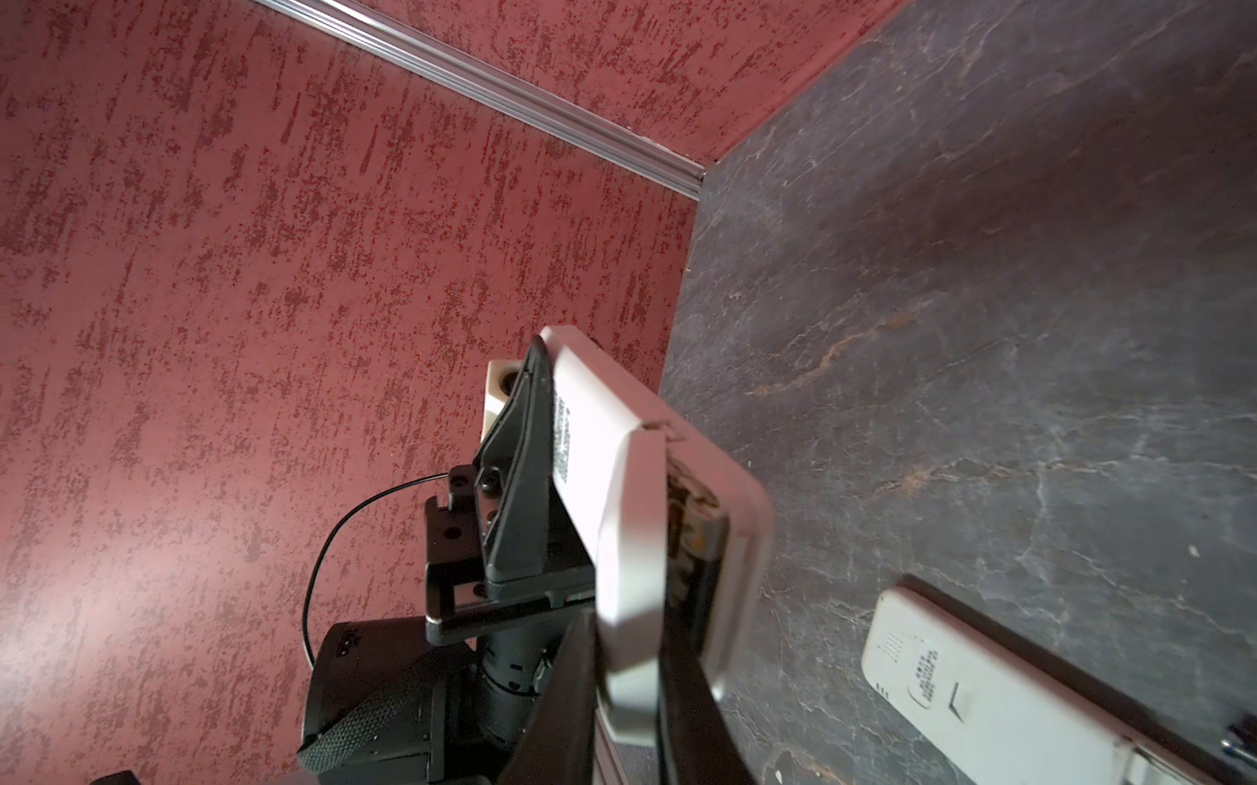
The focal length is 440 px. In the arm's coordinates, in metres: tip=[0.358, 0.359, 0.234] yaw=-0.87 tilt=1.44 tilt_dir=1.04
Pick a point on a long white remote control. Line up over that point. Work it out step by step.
Long white remote control: pixel (1019, 731)
Spot straight below the gripper: (1186, 696)
Offset right in the image ≈ -0.050 m
Offset up in the image ≈ -0.005 m
Image right, in the arm's axes = (cos(yaw), sin(yaw)) = (cos(-0.87), sin(-0.87)) = (0.645, -0.764)
Image up, in the arm's axes = (-sin(yaw), cos(yaw)) = (0.764, 0.645)
Move = offset right * image right + offset up * image up = -0.050 * (0.645, -0.764) + (-0.005) * (0.764, 0.645) = (-0.036, 0.035) m
Goal = tip + move = (0.358, 0.359) + (-0.036, 0.035) = (0.322, 0.394) m
Length of the move = sqrt((-0.036)^2 + 0.035^2) = 0.050 m
Lined up already (within 0.02 m)? 0.050 >= 0.02, so no
